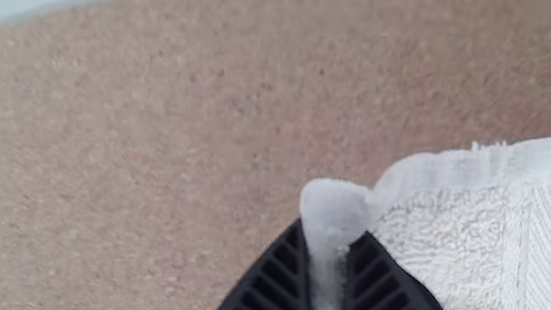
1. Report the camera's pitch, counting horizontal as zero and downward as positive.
88°.
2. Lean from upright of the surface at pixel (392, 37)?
90°.
